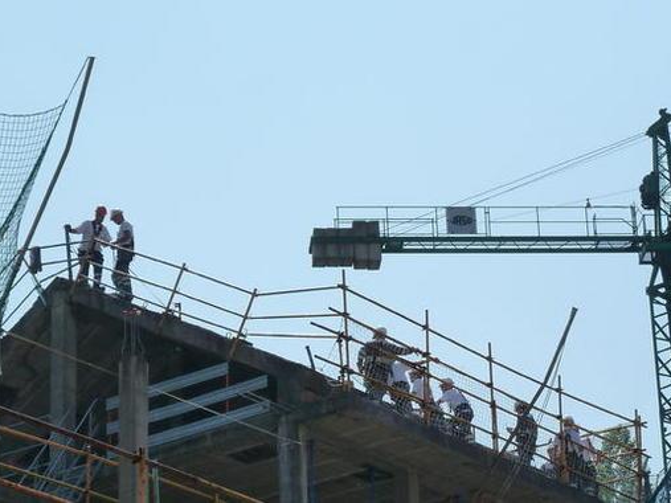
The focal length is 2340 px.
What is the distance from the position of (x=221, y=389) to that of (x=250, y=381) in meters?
0.46

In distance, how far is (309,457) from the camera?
32968 mm

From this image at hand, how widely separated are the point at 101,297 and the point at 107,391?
6.81ft

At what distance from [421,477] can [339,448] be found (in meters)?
2.10

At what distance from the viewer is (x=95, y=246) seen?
33247 mm

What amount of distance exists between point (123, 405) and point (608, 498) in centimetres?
1646

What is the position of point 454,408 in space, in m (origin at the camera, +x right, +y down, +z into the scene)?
(1.84, 2.42, 36.16)

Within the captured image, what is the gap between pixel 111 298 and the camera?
32.7 metres

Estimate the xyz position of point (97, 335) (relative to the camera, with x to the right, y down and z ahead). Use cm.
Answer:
(-339, 120, 3331)

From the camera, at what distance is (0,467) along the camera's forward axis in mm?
31606

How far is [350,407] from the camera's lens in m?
32.7

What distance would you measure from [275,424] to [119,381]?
2291 mm

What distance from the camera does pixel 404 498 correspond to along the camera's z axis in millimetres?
35032

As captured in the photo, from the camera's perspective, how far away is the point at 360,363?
113ft

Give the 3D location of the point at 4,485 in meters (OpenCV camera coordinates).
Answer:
(-3.09, 2.18, 21.90)

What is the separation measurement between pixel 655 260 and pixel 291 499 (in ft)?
135

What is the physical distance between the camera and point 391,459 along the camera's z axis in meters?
34.7

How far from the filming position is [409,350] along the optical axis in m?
35.8
